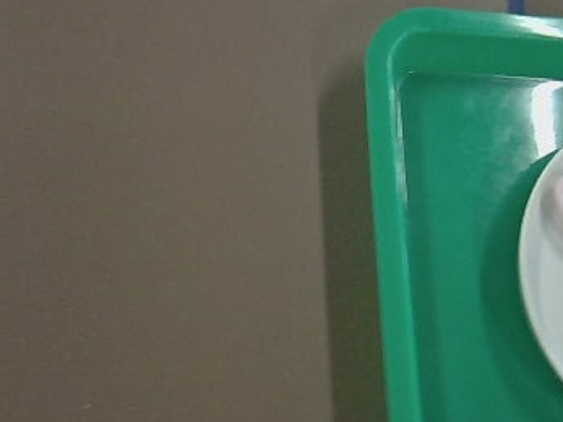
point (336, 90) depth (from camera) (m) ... 0.406
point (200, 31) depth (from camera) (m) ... 0.405
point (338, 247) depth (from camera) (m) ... 0.384
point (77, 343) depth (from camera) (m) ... 0.362
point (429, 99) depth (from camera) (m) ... 0.404
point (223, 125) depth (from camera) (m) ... 0.394
